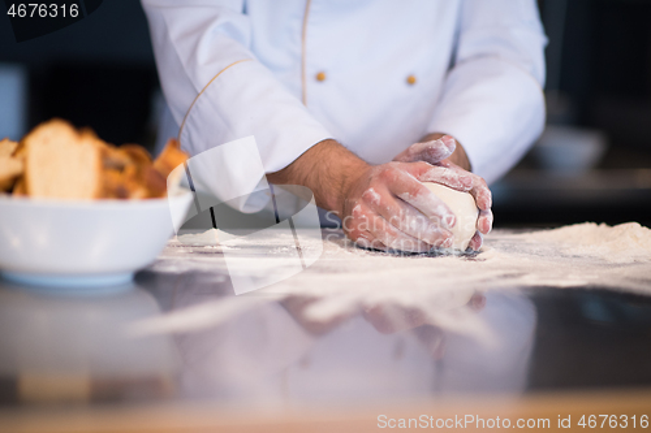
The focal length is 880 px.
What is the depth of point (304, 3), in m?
1.361
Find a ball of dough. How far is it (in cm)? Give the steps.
Pixel: (460, 212)
Endpoints: (443, 185), (469, 241)
Apparent size = sqrt((469 - 443)^2 + (241 - 185)^2) = 62 px
Physical size: about 7.5 cm
Depth = focal length * physical size / apparent size = 880 * 7.5 / 62 = 106.5 cm
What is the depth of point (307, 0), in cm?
134.8
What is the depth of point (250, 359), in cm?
73.1
